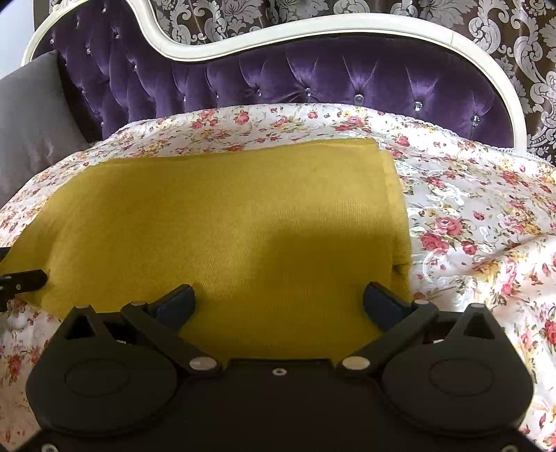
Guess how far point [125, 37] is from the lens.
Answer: 431 millimeters
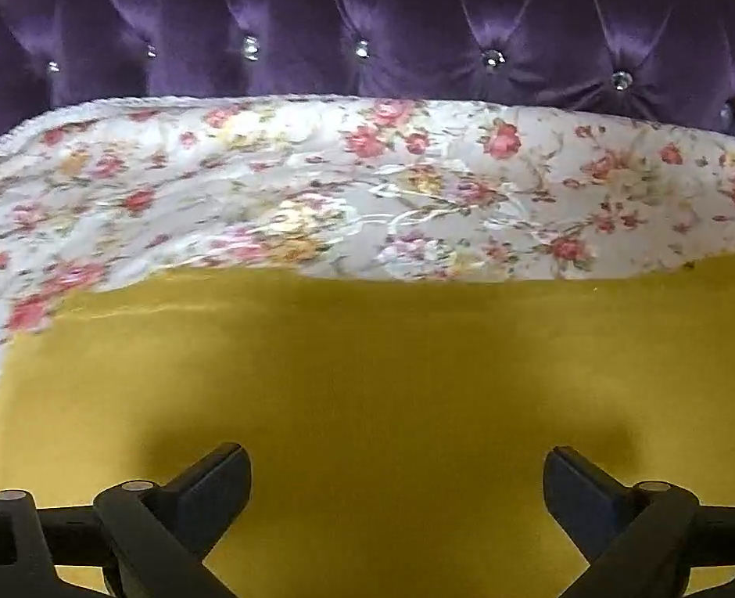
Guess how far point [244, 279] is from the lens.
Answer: 241 millimeters
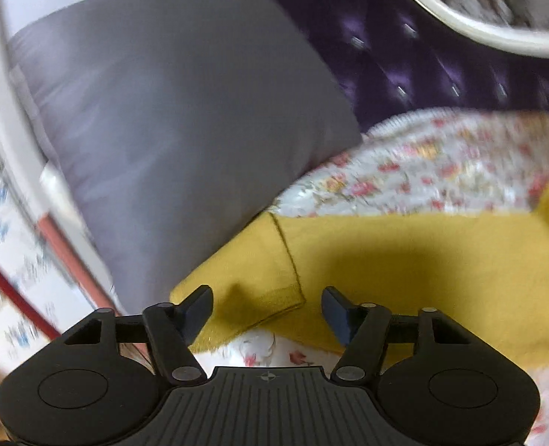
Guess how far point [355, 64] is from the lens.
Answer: 388 millimeters
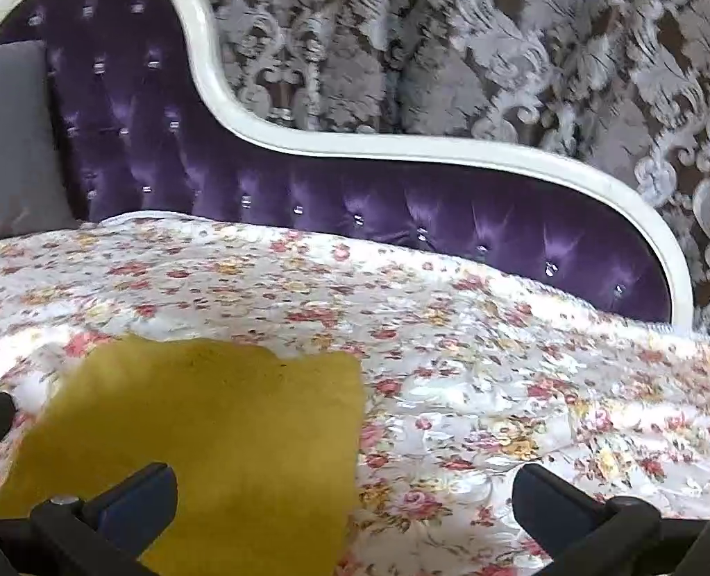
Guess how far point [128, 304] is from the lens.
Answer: 474 millimeters
